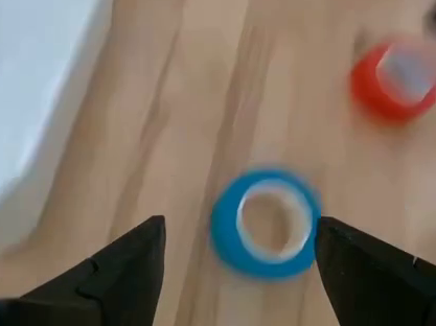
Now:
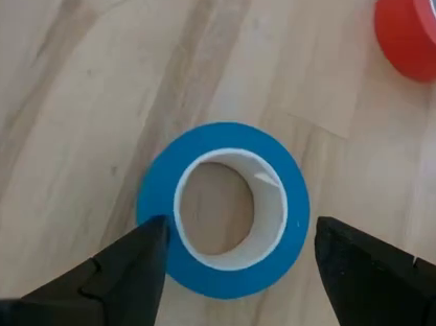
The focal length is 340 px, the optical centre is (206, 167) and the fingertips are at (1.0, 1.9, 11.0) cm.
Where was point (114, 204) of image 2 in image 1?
[195, 234]
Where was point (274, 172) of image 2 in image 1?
[296, 200]
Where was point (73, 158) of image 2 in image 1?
[165, 206]
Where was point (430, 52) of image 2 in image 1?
[391, 106]
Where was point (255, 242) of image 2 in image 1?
[291, 245]
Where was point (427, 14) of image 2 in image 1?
[383, 83]
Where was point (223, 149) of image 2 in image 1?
[261, 187]
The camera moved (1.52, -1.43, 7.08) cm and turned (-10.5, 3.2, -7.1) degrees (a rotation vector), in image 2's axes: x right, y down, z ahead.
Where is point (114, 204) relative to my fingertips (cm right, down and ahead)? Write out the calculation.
In image 1: (195, 234)
Lens distortion: small
Corrected for the turn = (195, 234) rotated by (10.5, -3.2, 7.1) degrees = (172, 168)
Disparity in x = 172 - 114 = 58 px
Pixels from centre = 172 - 206 = -34 px
Depth = (focal length · move right - pixels from centre · move ahead) / disparity = (340 · 1.52 - (-34) · 7.08) / 58 = (516.8 - (-240.72)) / 58 = 757.52 / 58 = 13.1 cm
Right of the camera = (x - centre x) · depth / focal length = (114 - 206) · 13.1 / 340 = -3.5 cm
Down from the camera = (y - centre y) · depth / focal length = (204 - 167) · 13.1 / 340 = 1.4 cm
Offset = (right, down, depth) - fingertips = (-3.5, 1.4, 13.1) - (1.0, 1.9, 11.0) = (-4.5, -0.5, 2.1) cm
If I closed now, would that point be between the fingertips? no
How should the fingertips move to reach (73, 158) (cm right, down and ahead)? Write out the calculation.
In image 1: (165, 206)
Lens distortion: small
Corrected for the turn = (165, 206) rotated by (10.5, -3.2, 7.1) degrees = (145, 137)
Disparity in x = 145 - 73 = 72 px
Pixels from centre = 145 - 206 = -61 px
Depth = (focal length · move right - pixels from centre · move ahead) / disparity = (340 · 1.52 - (-61) · 7.08) / 72 = (516.8 - (-431.88)) / 72 = 948.68 / 72 = 13.2 cm
Right of the camera = (x - centre x) · depth / focal length = (73 - 206) · 13.2 / 340 = -5.2 cm
Down from the camera = (y - centre y) · depth / focal length = (158 - 167) · 13.2 / 340 = -0.3 cm
Offset = (right, down, depth) - fingertips = (-5.2, -0.3, 13.2) - (1.0, 1.9, 11.0) = (-6.2, -2.2, 2.2) cm
If I closed now, would that point be between the fingertips? no
